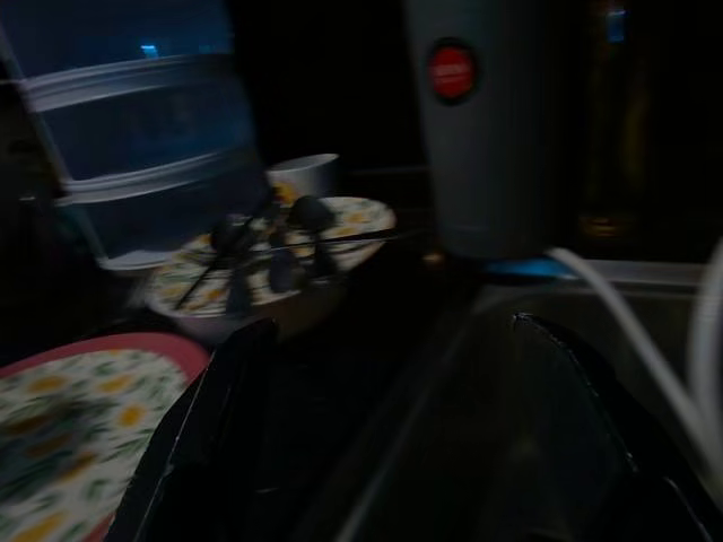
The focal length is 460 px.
Quick one: the point at (127, 237) nearer the lens than the point at (523, 143)?

no

how about the point at (304, 517), is it farther than 10 centimeters from the camera

yes

What is the depth value of the point at (92, 357)?

32.0 centimeters

Camera-to-point at (507, 175) range?

35.6 centimeters

Judging from the image, how far is the point at (523, 143) from the point at (519, 227)?

6.8 centimeters

I want to know how far the point at (83, 516) is from the camera.

19.5 centimeters

How far back from the lens is the point at (519, 227)?

37.5 centimeters

Let me check the distance from the point at (304, 517) to the point at (92, 357).

20.6 centimeters

